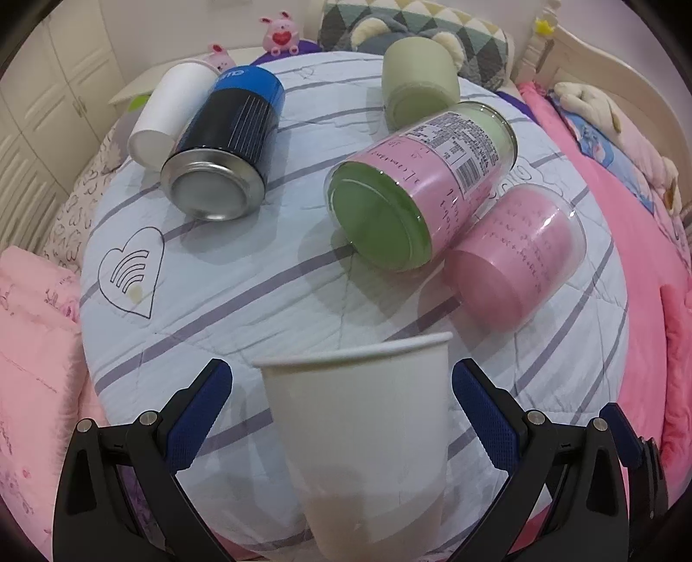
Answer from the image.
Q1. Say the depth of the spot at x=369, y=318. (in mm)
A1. 138 millimetres.

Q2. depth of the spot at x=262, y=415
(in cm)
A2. 11.5 centimetres.

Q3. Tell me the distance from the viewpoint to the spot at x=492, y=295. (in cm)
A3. 10.9 centimetres.

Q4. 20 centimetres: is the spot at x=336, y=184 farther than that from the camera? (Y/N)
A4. N.

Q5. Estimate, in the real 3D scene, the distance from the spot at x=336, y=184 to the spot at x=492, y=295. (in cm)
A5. 9.0 centimetres.

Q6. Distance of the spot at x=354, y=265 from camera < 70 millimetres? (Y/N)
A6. N.

